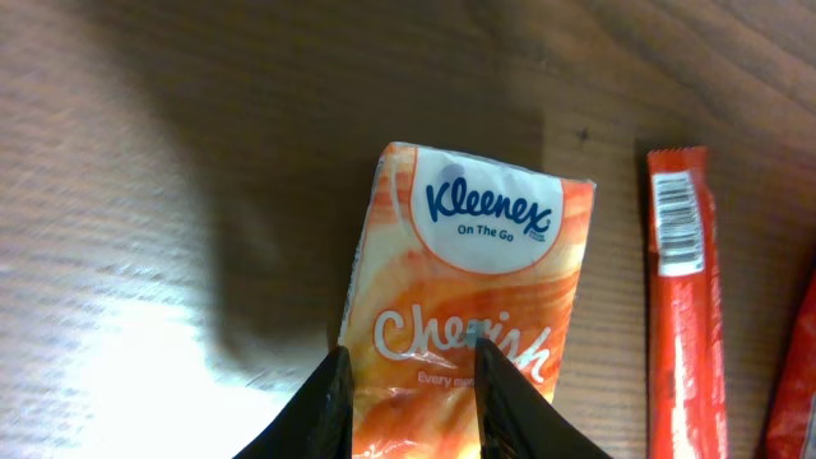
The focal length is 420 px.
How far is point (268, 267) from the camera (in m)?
0.107
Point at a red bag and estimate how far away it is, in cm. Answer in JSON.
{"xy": [792, 435], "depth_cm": 15.8}
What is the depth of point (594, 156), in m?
0.131
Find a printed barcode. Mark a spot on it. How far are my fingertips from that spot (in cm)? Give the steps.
Where the fingertips would meet: at (403, 379), depth ≈ 9.5 cm
Printed barcode: at (678, 222), depth ≈ 13.0 cm
Forward = object depth − fingertip depth = 13.0 − 9.5 = 3.5 cm
Right of the fingertips ≈ 8.7 cm
Down from the fingertips ≈ -3.6 cm
Distance = √(forward² + right² + down²) = √(3.5² + 8.7² + (-3.6)²) = 10.0 cm
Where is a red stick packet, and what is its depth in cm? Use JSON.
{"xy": [686, 376], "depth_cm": 13.6}
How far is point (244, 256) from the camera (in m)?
0.105
